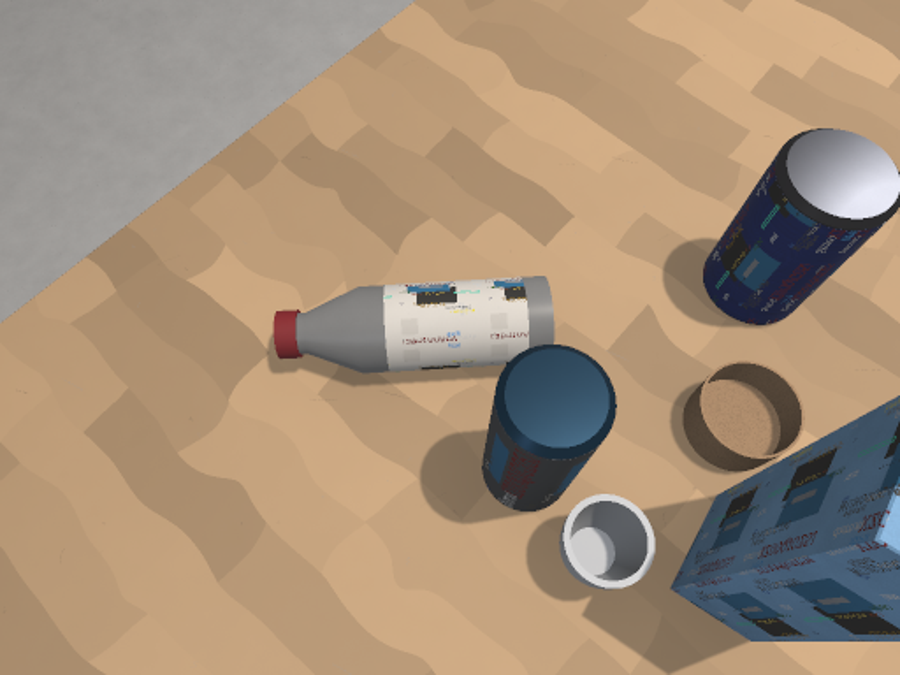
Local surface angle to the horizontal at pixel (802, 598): 90 degrees
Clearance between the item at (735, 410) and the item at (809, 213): 4.2 cm
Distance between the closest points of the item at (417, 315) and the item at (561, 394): 3.4 cm
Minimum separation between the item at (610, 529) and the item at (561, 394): 1.1 cm
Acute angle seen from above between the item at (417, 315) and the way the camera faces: 86 degrees
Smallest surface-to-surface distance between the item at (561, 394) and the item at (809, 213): 14.6 cm
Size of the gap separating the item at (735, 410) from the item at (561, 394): 7.7 cm
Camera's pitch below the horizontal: 66 degrees
